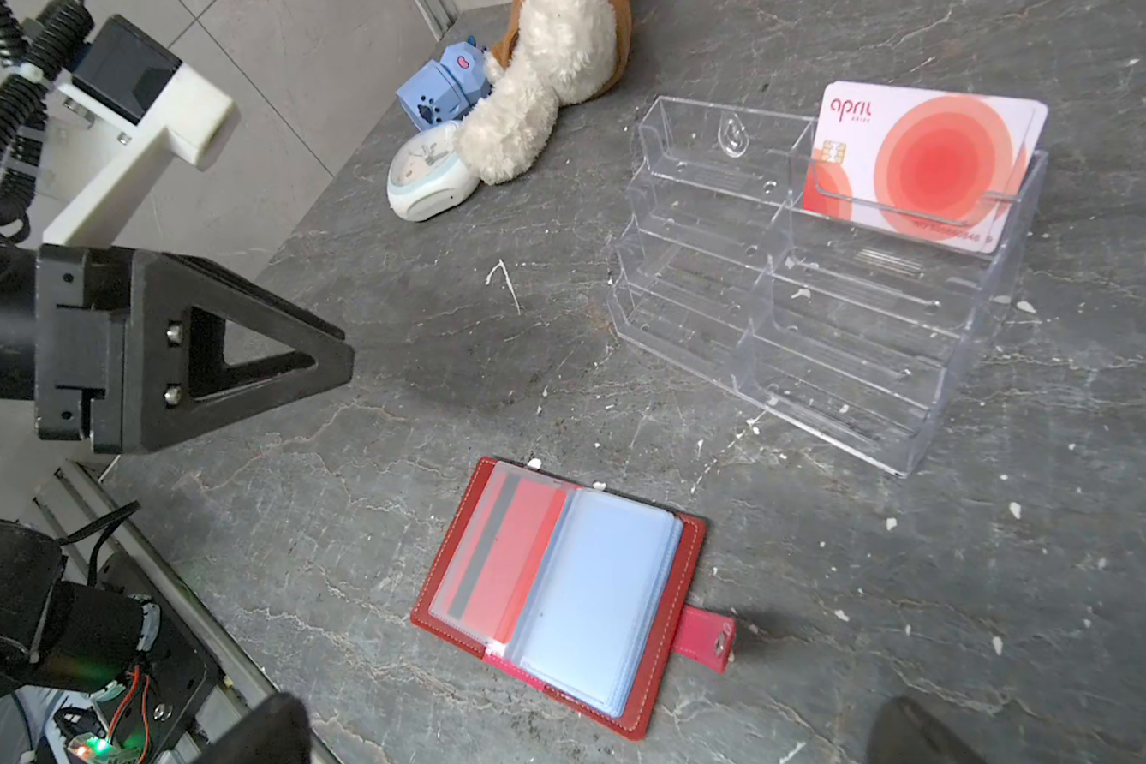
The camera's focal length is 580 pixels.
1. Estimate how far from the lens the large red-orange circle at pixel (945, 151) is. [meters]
Roughly 0.243 meters.
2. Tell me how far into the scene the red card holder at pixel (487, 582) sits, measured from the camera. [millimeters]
337 millimeters from the camera.
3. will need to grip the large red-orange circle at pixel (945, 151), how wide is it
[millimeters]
Approximately 48 millimeters.
